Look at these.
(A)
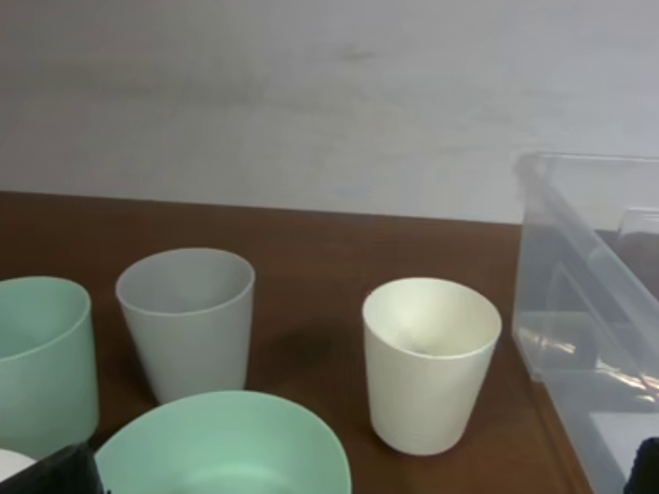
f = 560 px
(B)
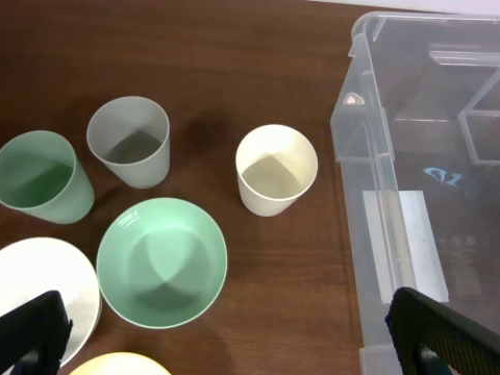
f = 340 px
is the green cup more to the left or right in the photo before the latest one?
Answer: left
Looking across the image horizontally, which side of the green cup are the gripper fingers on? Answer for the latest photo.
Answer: right
